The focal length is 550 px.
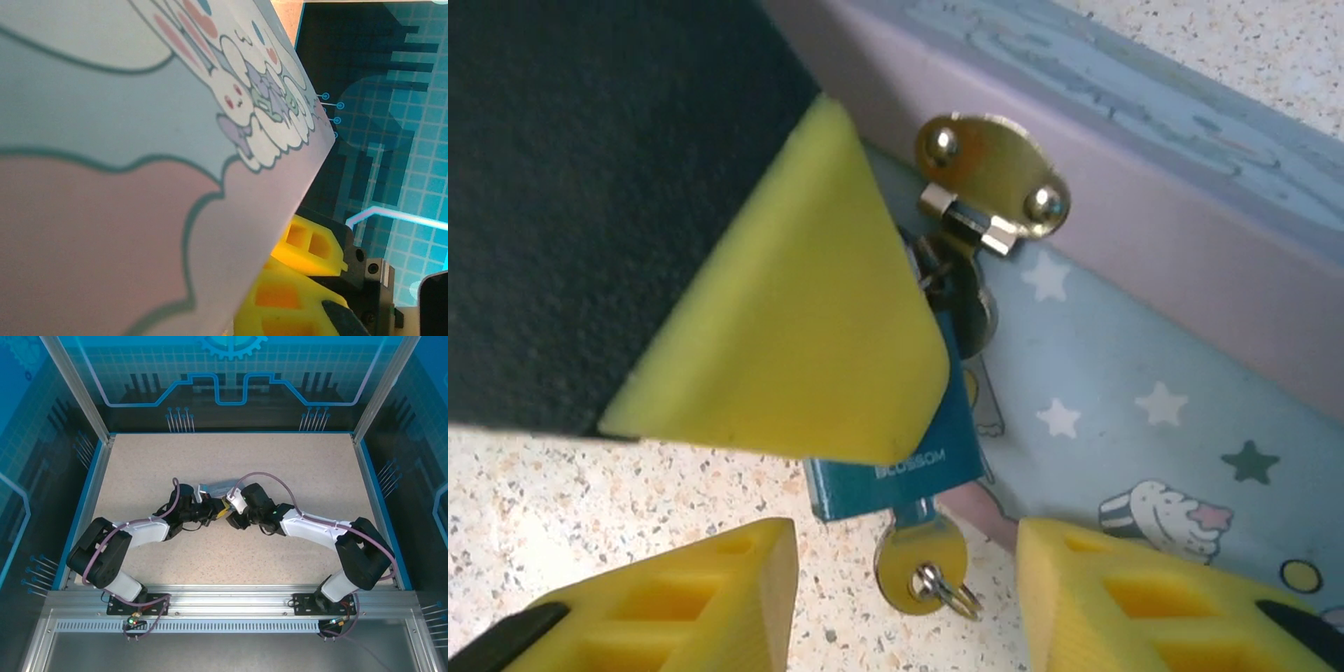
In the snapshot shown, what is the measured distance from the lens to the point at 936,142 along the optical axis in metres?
0.07

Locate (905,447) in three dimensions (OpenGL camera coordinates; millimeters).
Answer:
(1, -13, -69)

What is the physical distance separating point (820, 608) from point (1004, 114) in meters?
0.16

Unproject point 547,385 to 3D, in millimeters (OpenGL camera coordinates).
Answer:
(-25, -3, -38)

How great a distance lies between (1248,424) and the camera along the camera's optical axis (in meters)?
0.07

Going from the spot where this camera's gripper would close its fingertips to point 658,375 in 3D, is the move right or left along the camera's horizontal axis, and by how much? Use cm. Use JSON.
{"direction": "left", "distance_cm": 1.9}

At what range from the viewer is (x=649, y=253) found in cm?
4.2

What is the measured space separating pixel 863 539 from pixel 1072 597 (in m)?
0.12

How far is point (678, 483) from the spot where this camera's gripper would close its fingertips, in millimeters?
119

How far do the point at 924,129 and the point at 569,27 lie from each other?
0.04 meters

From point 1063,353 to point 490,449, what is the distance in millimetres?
201

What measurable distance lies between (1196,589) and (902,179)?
69 millimetres

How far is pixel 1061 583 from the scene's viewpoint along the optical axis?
6.9cm

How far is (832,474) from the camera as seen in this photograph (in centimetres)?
6.8

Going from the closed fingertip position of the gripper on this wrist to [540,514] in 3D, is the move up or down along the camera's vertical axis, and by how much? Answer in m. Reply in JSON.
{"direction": "down", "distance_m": 0.023}

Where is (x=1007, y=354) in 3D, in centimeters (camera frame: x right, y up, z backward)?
(1.7, -0.2, -8.5)

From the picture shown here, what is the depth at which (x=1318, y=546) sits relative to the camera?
0.07m

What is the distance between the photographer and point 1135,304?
2.94 inches

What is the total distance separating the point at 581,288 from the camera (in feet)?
0.13

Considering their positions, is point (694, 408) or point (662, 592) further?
point (662, 592)

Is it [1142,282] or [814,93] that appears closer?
[814,93]

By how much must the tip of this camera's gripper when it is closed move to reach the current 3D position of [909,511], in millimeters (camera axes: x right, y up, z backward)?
(0, 12, 19)

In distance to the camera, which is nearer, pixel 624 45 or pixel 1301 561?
pixel 624 45

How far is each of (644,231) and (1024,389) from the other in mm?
60

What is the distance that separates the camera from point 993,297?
0.272 ft
